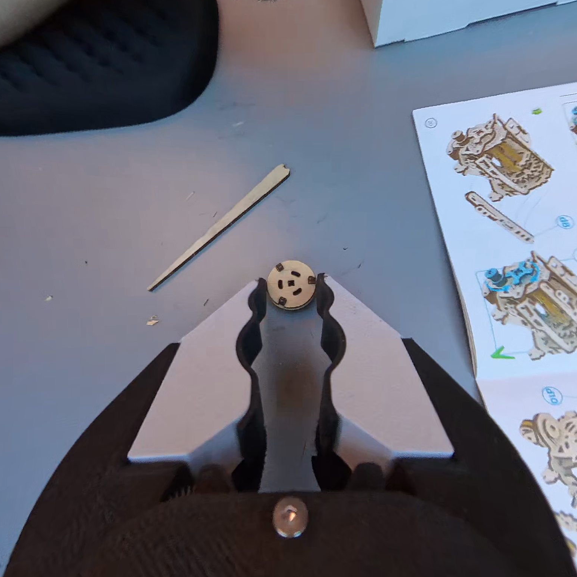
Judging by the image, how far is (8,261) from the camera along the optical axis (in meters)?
0.187

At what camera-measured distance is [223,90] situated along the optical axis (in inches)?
7.97

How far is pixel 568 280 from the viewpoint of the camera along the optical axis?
142mm

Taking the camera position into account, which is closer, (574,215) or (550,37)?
(574,215)

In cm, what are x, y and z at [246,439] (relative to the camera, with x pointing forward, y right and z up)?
(7.0, -1.0, -3.7)

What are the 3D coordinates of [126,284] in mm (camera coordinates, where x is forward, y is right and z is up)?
(174, -92, 1)

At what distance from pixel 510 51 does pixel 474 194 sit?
9.8 cm

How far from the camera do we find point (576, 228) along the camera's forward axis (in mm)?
149

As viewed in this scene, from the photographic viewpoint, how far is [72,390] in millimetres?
161

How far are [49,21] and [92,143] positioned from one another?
0.082 meters

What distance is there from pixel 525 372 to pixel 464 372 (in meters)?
0.026

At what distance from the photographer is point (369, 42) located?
199 mm

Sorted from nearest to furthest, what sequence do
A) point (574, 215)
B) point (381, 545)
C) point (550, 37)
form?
point (381, 545)
point (574, 215)
point (550, 37)

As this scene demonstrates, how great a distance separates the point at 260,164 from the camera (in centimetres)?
18.5

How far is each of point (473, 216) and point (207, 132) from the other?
0.163 metres

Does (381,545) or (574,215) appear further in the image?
(574,215)

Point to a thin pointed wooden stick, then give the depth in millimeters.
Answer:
(220, 225), 174 millimeters

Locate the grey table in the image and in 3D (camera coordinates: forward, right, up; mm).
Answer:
(131, 336), at (165, -85, -27)

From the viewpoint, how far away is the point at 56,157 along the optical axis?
8.02 inches

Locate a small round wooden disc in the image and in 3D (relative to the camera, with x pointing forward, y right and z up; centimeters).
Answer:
(291, 289), at (15.5, 0.2, -0.1)

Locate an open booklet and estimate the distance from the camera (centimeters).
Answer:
[539,258], 14.7 centimeters
